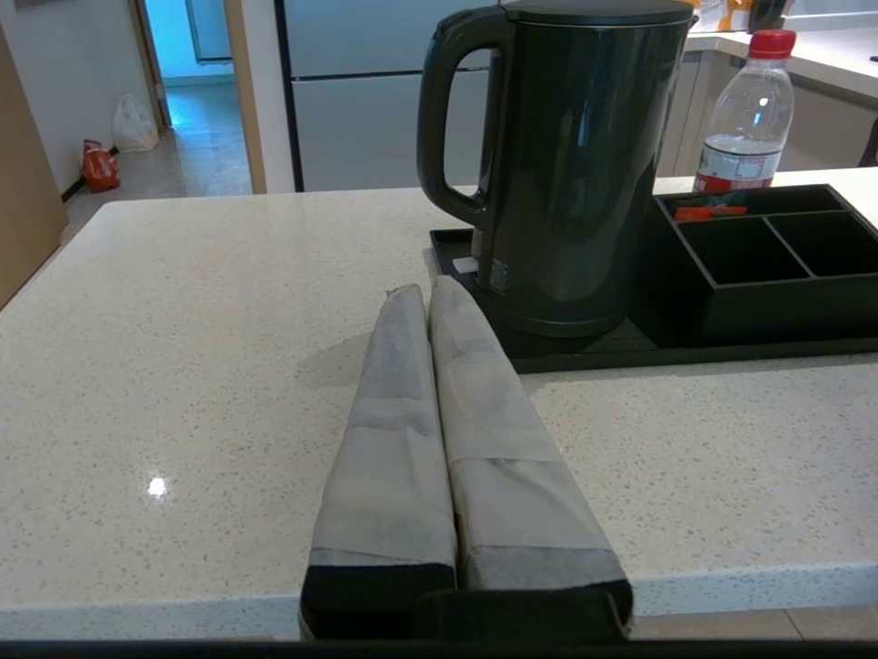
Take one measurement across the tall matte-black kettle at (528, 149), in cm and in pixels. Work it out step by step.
Real span ≈ 18.3 cm
Edge pixels: (418, 126), (654, 177)
Span in pixels = √((654 − 418)² + (177 − 126)²) = 241 px
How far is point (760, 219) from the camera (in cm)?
50.7
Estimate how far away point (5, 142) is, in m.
2.496
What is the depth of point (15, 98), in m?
2.612
